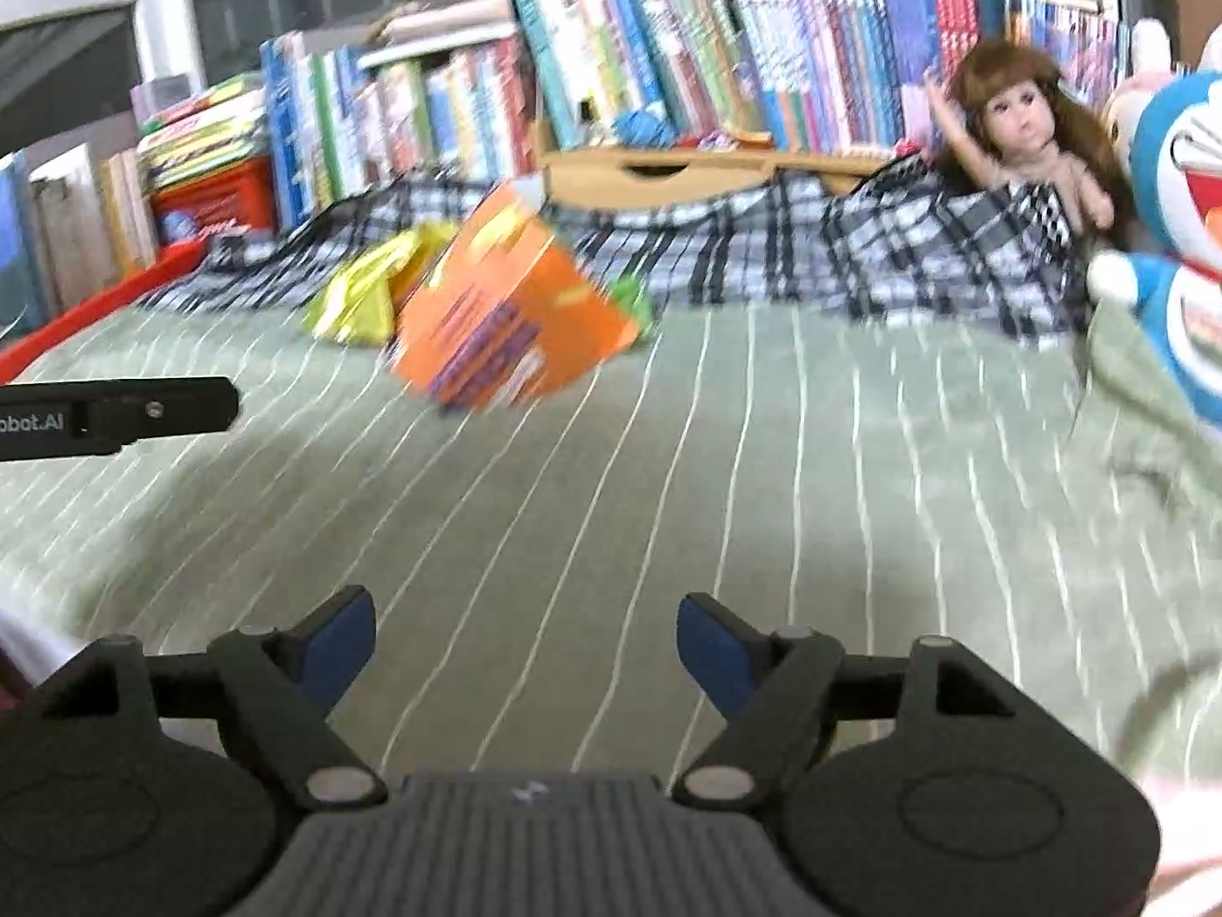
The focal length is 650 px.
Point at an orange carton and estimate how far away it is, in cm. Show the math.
Position in the image: (510, 314)
Opposite edges: (420, 392), (574, 256)
Apparent size = √((574 - 420)² + (392 - 256)²) = 205 px
Physical size ≈ 11.3 cm
Depth = focal length × physical size / apparent size = 650 × 11.3 / 205 = 35.8 cm
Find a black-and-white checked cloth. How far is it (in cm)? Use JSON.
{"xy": [871, 236], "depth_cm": 53.5}
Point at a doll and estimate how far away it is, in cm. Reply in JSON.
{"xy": [1019, 131], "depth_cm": 38.0}
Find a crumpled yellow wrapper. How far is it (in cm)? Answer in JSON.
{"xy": [375, 284], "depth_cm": 40.3}
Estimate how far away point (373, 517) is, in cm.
29.7
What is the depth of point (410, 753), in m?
0.19
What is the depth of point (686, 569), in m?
0.25
